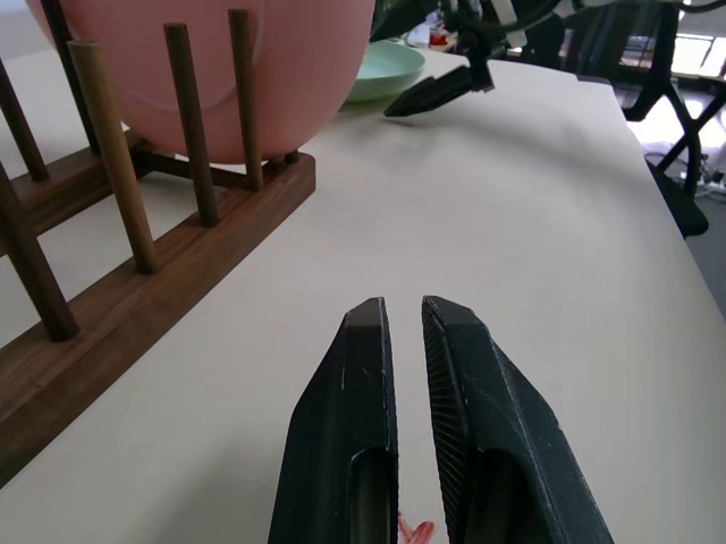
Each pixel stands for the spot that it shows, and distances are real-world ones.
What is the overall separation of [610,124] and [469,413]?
1.455 ft

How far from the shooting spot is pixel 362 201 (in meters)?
0.26

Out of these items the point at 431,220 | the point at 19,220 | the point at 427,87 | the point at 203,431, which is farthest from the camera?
the point at 427,87

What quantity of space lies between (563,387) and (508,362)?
0.10m

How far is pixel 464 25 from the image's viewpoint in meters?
0.34

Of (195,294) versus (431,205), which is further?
(431,205)

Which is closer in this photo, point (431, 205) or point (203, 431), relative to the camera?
point (203, 431)

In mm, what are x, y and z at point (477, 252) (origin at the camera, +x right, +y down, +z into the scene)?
(58, -12, 226)

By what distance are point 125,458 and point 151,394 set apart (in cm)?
2.3

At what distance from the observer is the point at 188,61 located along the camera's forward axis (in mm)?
156

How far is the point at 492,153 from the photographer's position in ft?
1.09

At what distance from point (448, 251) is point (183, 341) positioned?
130 mm

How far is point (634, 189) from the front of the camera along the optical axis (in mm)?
305

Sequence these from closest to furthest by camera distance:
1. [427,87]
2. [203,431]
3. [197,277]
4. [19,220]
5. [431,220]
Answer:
[19,220], [203,431], [197,277], [431,220], [427,87]

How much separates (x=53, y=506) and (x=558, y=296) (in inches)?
7.80

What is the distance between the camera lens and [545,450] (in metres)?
0.06

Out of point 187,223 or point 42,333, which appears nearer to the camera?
point 42,333

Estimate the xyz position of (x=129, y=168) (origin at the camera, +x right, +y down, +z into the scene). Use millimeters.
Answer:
(-75, -34, 142)

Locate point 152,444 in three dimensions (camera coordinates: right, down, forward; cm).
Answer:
(-6.3, 5.1, 13.3)

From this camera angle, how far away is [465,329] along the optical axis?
3.10 inches

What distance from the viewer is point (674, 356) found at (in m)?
0.18

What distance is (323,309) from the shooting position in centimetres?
18.5
